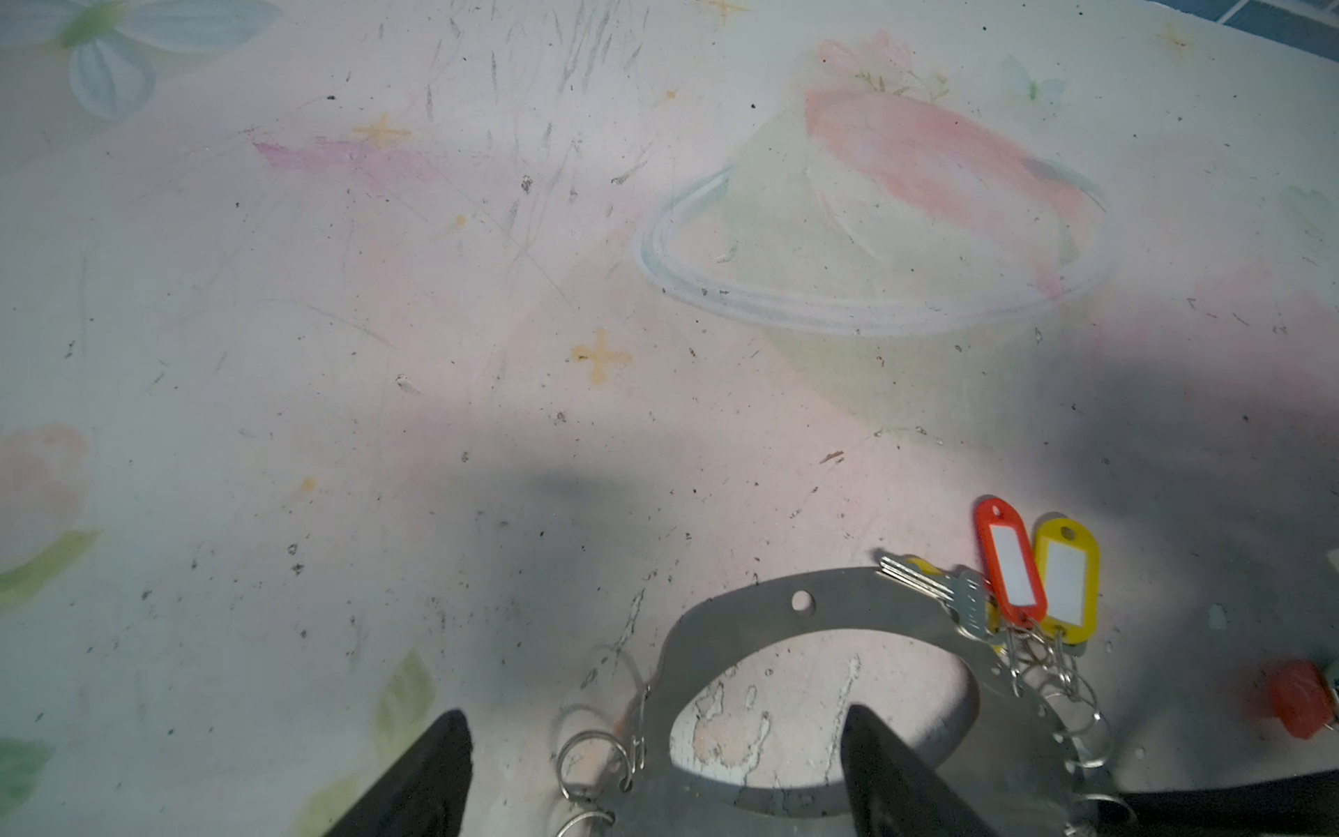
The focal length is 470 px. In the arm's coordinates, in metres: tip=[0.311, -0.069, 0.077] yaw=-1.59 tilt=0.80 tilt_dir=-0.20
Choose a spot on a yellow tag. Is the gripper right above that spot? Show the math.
Yellow tag: at (1067, 550)
Where the gripper would land: (609, 687)
Error right in the image ≈ 0.191 m
Error up in the image ≈ 0.045 m
Image right, in the arm's axes = (cos(yaw), sin(yaw)) = (cos(-1.59), sin(-1.59)) = (-0.019, -1.000)
Image up, in the arm's axes = (-sin(yaw), cos(yaw)) = (1.000, -0.019)
Move = error right × image right + error up × image up = 0.191 × (-0.019, -1.000) + 0.045 × (1.000, -0.019) = (0.041, -0.192) m
Goal = tip + move = (0.311, -0.069) + (0.041, -0.192) = (0.352, -0.261) m
Distance to move = √(0.041² + (-0.192)²) = 0.196 m
Lined up (within 0.02 m)? 0.196 ≥ 0.02, so no
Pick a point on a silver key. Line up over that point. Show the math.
Silver key: at (959, 591)
Where the gripper would land: (609, 687)
Error right in the image ≈ 0.138 m
Error up in the image ≈ 0.030 m
Image right, in the arm's axes = (cos(yaw), sin(yaw)) = (cos(-1.59), sin(-1.59)) = (-0.019, -1.000)
Image up, in the arm's axes = (-sin(yaw), cos(yaw)) = (1.000, -0.019)
Move = error right × image right + error up × image up = 0.138 × (-0.019, -1.000) + 0.030 × (1.000, -0.019) = (0.027, -0.139) m
Goal = tip + move = (0.311, -0.069) + (0.027, -0.139) = (0.338, -0.208) m
Distance to move = √(0.027² + (-0.139)²) = 0.142 m
Lined up before moving (within 0.02 m)? 0.142 ≥ 0.02, so no
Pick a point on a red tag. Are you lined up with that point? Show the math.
Red tag: at (1001, 533)
Where the gripper would land: (609, 687)
Error right in the image ≈ 0.161 m
Error up in the image ≈ 0.051 m
Image right, in the arm's axes = (cos(yaw), sin(yaw)) = (cos(-1.59), sin(-1.59)) = (-0.019, -1.000)
Image up, in the arm's axes = (-sin(yaw), cos(yaw)) = (1.000, -0.019)
Move = error right × image right + error up × image up = 0.161 × (-0.019, -1.000) + 0.051 × (1.000, -0.019) = (0.048, -0.162) m
Goal = tip + move = (0.311, -0.069) + (0.048, -0.162) = (0.359, -0.231) m
Distance to move = √(0.048² + (-0.162)²) = 0.169 m
Lined up (within 0.02 m)? 0.169 ≥ 0.02, so no
